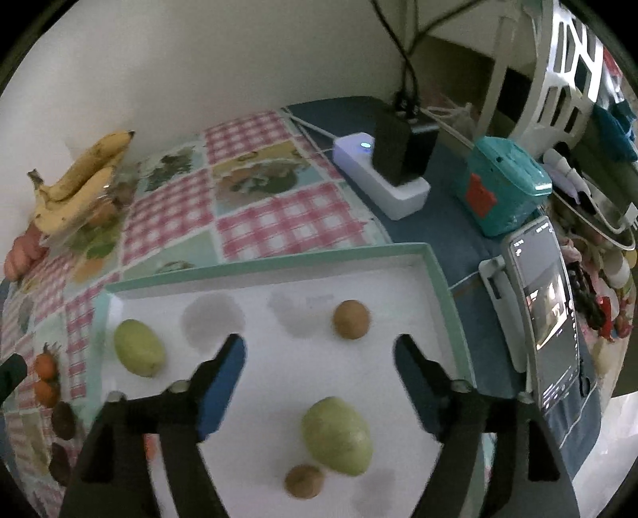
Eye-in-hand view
What's the distance to the point at [294, 63] from the camera position? Measure in inches. Roughly is fine. Reply in plain English.

Approximately 12in.

how far away is the point at [329, 416] from the camera in this shot
Measure in inches. Roughly is fine. Reply in plain English.

5in from the camera.

How far are the point at [416, 350] and the point at [446, 210] from each other? Measure in inches. Roughly is fine. Reply in plain English.

It's about 8in.

How much distance separates the camera from the point at [289, 91]? Measure in inches. Roughly is fine. Reply in plain English.

That's 13in.

